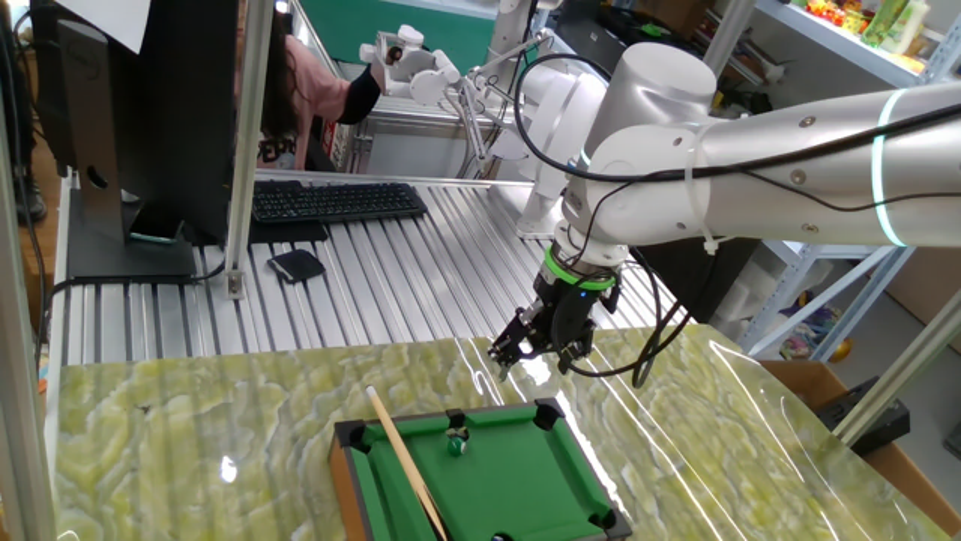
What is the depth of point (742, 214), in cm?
48.2
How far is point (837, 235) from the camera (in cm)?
44.8
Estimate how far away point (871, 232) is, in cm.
42.9
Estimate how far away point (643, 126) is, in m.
0.55
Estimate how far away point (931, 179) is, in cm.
38.3
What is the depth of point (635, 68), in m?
0.65
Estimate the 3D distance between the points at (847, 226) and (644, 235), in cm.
15.4
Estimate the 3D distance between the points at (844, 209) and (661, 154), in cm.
14.0
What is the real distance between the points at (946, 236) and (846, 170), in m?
0.07
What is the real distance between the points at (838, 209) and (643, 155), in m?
0.15
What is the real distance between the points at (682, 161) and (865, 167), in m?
0.13
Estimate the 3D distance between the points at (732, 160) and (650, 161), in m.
0.07
